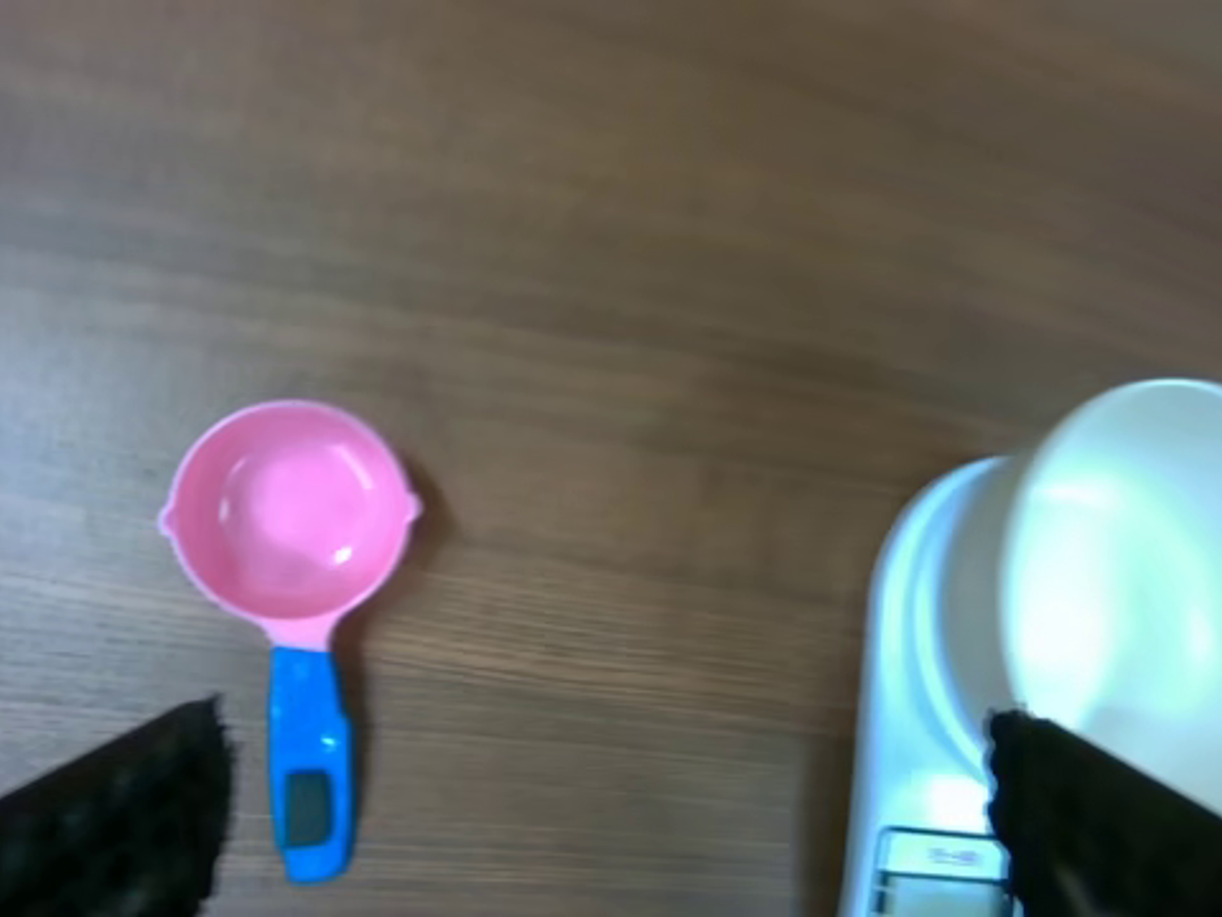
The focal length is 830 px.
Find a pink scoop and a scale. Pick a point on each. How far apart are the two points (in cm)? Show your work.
Pink scoop: pixel (288, 513), depth ≈ 29.4 cm
Scale: pixel (927, 862), depth ≈ 32.0 cm
Difference across the image ≈ 27.5 cm
Depth difference = 32.0 − 29.4 = 2.6 cm
Distance = √(difference across the image² + depth difference²) = √(27.5² + 2.6²) = 27.6 cm
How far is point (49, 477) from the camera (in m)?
0.28
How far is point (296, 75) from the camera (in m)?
0.33
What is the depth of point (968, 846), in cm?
32.5
